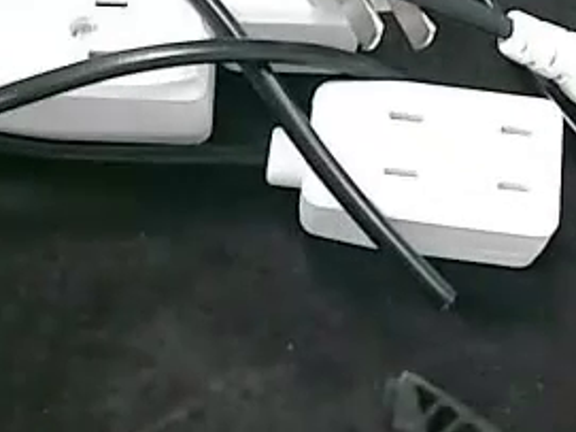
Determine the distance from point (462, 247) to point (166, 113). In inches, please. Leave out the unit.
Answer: 2.5
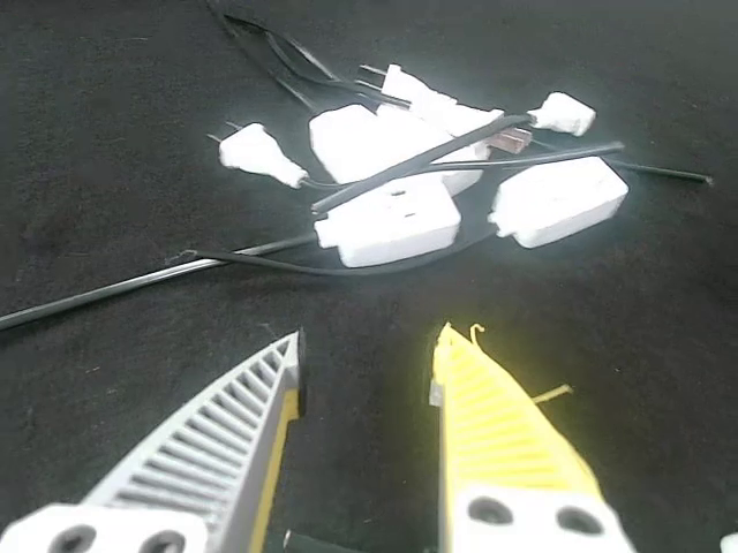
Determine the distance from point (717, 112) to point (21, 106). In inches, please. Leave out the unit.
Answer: 14.5
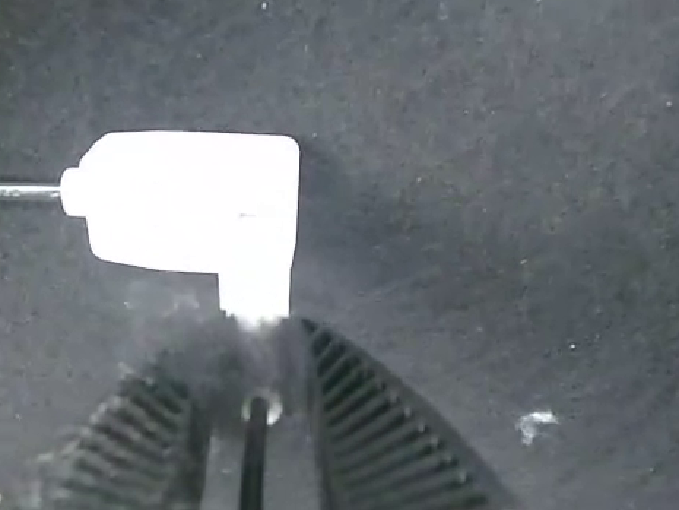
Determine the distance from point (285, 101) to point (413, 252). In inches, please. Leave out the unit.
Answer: 2.0
